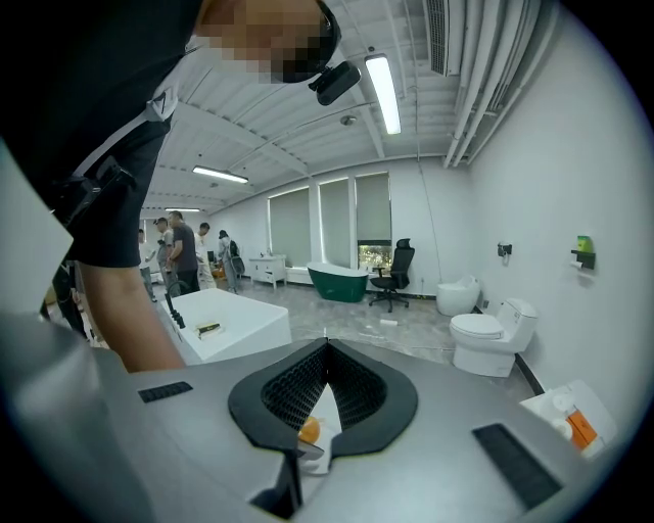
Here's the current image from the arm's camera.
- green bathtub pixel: 337,282
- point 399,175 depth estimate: 2.61 metres
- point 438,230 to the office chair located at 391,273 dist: 1.24 metres
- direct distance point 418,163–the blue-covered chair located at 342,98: blue-covered chair not found
